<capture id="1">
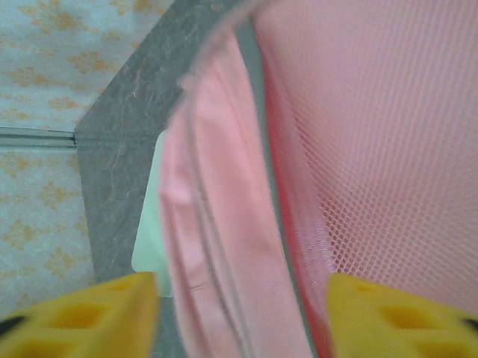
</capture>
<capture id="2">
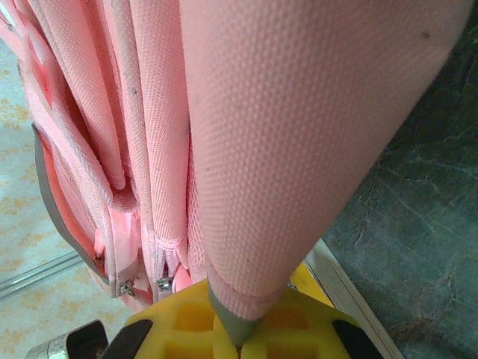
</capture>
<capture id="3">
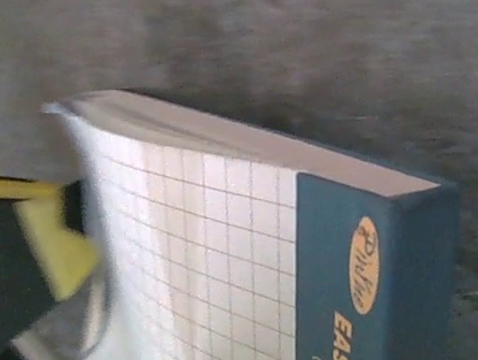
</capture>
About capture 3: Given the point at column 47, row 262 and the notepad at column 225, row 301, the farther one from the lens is the point at column 47, row 262.
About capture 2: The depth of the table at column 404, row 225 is 10.6 cm.
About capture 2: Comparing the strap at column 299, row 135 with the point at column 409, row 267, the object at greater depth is the point at column 409, row 267.
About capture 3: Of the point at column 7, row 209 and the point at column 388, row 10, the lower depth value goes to the point at column 388, row 10.
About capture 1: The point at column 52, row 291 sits 56.8 cm from the camera.
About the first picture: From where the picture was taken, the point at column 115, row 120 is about 44.6 cm away.
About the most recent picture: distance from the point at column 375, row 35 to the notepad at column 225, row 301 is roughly 6.7 cm
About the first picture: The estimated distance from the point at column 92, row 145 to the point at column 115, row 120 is 11.0 cm.
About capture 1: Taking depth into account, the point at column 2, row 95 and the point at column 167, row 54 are 31.2 cm apart.
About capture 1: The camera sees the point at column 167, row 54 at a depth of 34.0 cm.
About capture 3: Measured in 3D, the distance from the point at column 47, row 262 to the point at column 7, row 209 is 2.1 cm.
